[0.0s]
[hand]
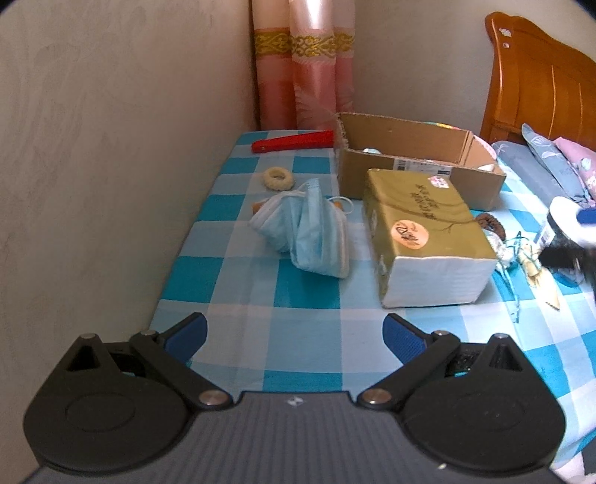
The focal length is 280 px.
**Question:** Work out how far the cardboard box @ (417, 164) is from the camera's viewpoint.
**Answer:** about 28.7 cm

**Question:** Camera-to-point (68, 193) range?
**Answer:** about 11.9 cm

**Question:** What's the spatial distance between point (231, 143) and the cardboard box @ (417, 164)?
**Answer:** about 31.5 cm

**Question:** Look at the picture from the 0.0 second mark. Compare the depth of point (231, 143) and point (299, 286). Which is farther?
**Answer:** point (231, 143)

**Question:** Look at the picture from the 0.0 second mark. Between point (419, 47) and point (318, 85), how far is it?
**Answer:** about 76.4 cm

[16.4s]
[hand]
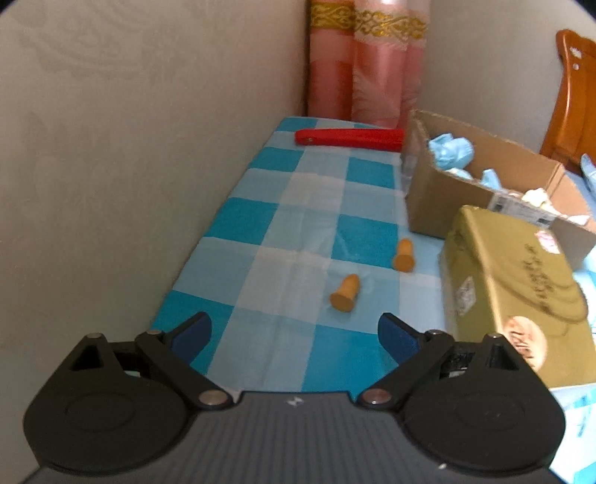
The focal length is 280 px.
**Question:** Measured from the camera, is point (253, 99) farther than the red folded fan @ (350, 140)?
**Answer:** no

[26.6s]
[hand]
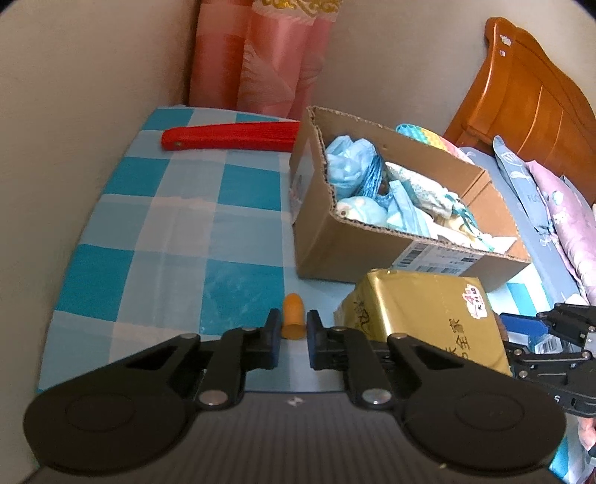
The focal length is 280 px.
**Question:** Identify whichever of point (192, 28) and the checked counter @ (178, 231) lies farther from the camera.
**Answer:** point (192, 28)

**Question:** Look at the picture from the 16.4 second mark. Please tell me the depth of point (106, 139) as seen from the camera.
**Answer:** about 10.5 cm

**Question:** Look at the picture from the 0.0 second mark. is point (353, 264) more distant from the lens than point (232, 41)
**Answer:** no

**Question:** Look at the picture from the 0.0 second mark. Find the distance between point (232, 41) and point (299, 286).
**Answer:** about 44.6 cm

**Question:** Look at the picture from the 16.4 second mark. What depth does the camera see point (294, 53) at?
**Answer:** about 38.8 cm

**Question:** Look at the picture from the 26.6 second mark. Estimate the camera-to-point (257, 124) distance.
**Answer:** about 29.1 cm

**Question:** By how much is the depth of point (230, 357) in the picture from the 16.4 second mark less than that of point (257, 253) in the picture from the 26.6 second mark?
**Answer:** 4.9 cm

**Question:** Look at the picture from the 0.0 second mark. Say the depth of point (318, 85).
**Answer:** about 50.5 cm

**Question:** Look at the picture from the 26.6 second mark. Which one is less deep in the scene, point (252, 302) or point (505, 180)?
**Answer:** point (252, 302)

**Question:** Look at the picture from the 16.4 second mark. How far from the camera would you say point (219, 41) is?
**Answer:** about 17.4 cm

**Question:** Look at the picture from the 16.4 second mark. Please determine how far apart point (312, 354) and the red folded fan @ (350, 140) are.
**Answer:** about 28.1 cm

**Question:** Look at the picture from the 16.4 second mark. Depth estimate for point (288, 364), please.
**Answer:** about 15.5 cm

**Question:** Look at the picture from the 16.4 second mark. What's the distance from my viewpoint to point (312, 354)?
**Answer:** about 15.9 cm

